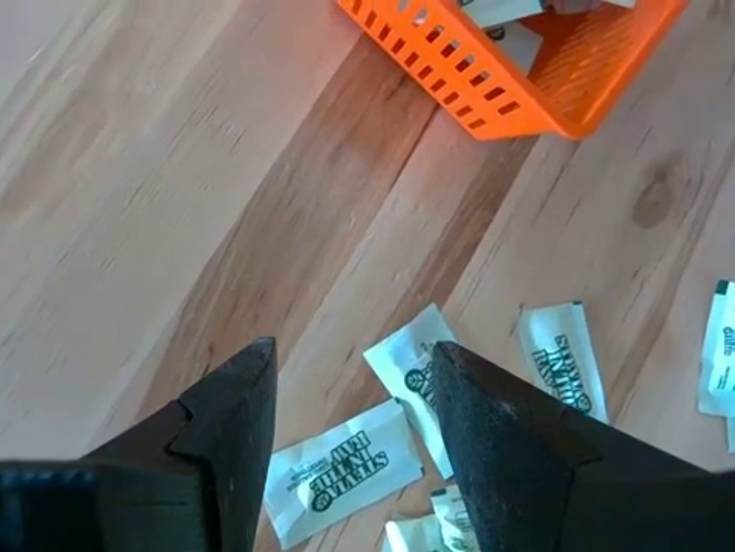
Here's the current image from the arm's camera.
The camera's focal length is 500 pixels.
displacement to the bright-orange plastic bin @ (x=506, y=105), fingertip origin, gripper axes

5.4 centimeters right, 5.4 centimeters up and 8.3 centimeters forward in the hand's frame.

left/right distance from the fingertips to the pale sweetener packet @ (x=553, y=331)

Roughly 9.1 centimeters right.

Looking down the gripper's axis, how far ahead of the tips is the white packet @ (x=352, y=465)?

About 5.8 centimeters.

